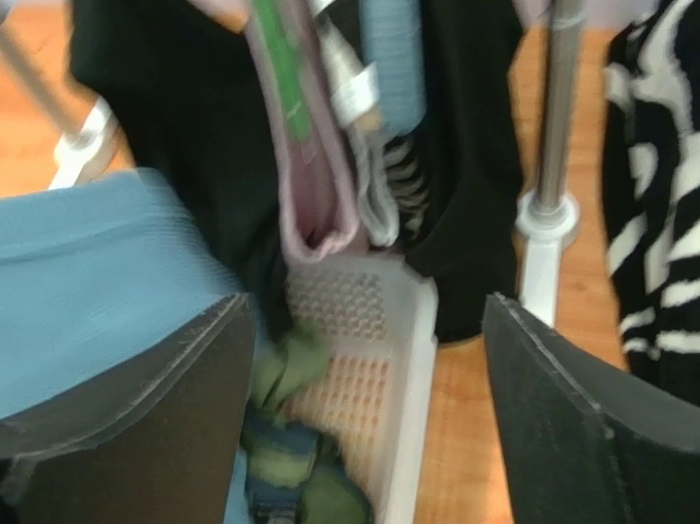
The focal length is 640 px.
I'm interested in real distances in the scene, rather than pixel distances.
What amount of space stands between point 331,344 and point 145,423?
503 millimetres

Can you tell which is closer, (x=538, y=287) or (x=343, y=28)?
(x=343, y=28)

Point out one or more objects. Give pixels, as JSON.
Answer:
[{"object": "white basket", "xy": [399, 325]}]

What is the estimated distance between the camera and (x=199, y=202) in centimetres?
45.1

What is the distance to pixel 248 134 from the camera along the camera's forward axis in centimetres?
43.0

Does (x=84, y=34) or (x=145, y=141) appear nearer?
(x=84, y=34)

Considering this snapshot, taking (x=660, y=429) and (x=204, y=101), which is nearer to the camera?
(x=660, y=429)

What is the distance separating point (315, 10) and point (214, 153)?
0.681ft

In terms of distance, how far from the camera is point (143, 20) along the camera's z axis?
0.337 meters

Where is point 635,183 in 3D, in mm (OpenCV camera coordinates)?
(265, -73, 583)

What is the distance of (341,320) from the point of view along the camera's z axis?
56.4 centimetres

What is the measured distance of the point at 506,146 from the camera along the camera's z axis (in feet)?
1.353

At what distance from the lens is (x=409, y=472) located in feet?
1.381

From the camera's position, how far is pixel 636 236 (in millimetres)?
559

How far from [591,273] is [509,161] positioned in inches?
7.99

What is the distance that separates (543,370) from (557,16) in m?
0.342

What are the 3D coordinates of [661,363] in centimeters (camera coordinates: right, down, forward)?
(23.6, 7.7, 48.1)

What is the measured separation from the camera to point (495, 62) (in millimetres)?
372
